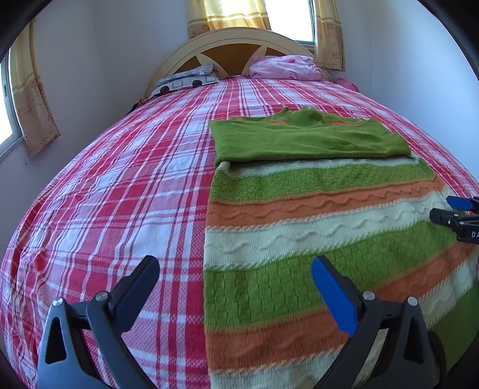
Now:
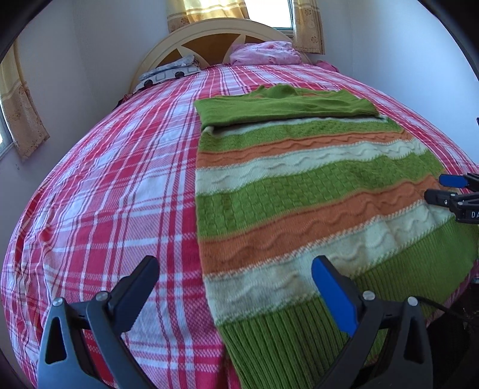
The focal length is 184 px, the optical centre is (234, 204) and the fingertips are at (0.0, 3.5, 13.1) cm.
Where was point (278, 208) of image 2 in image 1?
[304, 303]
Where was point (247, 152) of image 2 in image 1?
[270, 208]
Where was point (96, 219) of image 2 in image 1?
[90, 265]
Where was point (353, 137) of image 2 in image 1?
[390, 192]
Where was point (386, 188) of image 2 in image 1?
[419, 266]
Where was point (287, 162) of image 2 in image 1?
[318, 229]
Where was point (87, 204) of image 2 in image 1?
[82, 240]
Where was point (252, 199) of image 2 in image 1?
[273, 285]
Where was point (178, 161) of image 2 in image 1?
[185, 206]
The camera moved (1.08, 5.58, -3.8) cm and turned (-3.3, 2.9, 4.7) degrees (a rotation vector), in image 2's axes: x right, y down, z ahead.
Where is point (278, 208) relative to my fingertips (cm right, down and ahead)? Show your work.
Match in image 1: (304, 303)
Lens distortion: too large to triangulate
Estimated depth ≈ 15.4 cm
Right of the camera = (x − centre x) × depth ÷ focal length = (278 − 234) × 15.4 ÷ 184 = 3.7 cm
Down from the camera = (y − centre y) × depth ÷ focal length = (208 − 204) × 15.4 ÷ 184 = 0.3 cm
Offset = (right, down, depth) − fingertips = (3.7, 0.3, 15.4) − (0.0, 3.5, 13.1) = (3.7, -3.2, 2.3) cm
Between the fingers? no
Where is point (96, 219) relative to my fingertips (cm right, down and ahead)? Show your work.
Match in image 1: (90, 265)
Lens distortion: too large to triangulate
Estimated depth ≈ 18.9 cm
Right of the camera ≈ -17.8 cm
Down from the camera ≈ 2.0 cm
Offset = (right, down, depth) − fingertips = (-17.8, 2.0, 18.9) − (0.0, 3.5, 13.1) = (-17.8, -1.5, 5.8) cm
Between the fingers? no
